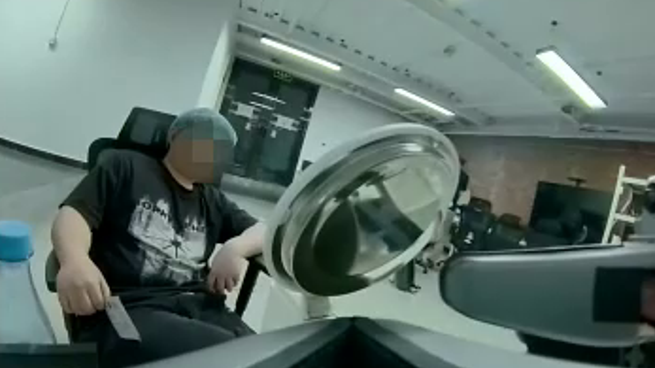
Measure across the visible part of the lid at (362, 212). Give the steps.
Physical span ~ 12.2 cm
Opposite edges: (276, 276), (454, 145)
Span in the image = sqrt((454 - 276)**2 + (276 - 145)**2) = 221 px
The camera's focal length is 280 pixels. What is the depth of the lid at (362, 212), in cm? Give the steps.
Distance = focal length * physical span / span in the image = 280 * 12.2 / 221 = 15.5 cm
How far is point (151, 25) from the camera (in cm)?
252.9
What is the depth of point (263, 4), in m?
3.296
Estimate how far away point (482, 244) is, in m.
3.795
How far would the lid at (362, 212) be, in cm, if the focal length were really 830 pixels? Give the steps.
Distance = focal length * physical span / span in the image = 830 * 12.2 / 221 = 45.8 cm
